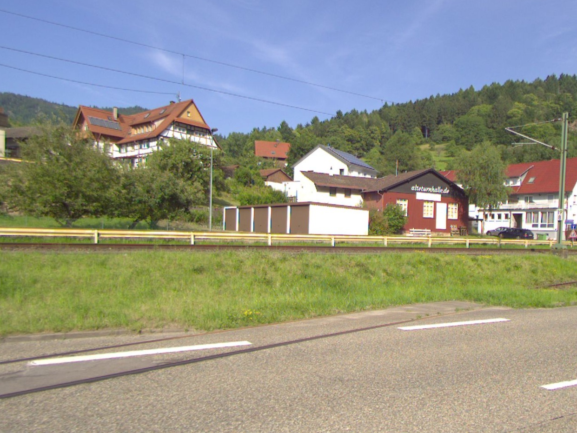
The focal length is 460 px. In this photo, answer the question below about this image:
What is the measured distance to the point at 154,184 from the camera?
29.8 metres

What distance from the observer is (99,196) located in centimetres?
2812

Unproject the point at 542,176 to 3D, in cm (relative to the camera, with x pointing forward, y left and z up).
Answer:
(6456, -3724, 562)

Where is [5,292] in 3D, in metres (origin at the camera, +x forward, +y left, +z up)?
(8.57, 5.02, -1.32)

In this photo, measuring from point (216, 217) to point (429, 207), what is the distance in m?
25.4

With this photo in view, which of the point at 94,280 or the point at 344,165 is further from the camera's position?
the point at 344,165

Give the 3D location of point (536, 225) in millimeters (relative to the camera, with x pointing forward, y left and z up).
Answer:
(60707, -34398, -1099)

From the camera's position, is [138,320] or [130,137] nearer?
[138,320]

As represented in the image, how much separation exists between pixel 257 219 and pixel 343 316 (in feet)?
102

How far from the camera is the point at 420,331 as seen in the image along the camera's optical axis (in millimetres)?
7837

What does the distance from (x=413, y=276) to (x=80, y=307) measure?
10.5 metres

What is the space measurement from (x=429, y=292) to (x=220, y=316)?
6.67 m

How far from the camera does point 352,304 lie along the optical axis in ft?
34.7

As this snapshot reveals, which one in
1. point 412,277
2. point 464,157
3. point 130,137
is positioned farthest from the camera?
point 130,137

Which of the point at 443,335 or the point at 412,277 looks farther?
the point at 412,277

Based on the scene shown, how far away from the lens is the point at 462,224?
55365mm

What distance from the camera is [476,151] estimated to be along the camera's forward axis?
173 ft

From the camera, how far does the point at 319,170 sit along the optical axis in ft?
226

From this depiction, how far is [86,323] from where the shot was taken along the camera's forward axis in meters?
7.38

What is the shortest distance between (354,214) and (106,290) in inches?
1118

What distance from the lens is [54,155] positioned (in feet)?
83.5

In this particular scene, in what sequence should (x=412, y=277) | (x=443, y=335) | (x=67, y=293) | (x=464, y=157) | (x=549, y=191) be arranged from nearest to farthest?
(x=443, y=335)
(x=67, y=293)
(x=412, y=277)
(x=464, y=157)
(x=549, y=191)

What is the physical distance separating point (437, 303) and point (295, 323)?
4.67 meters
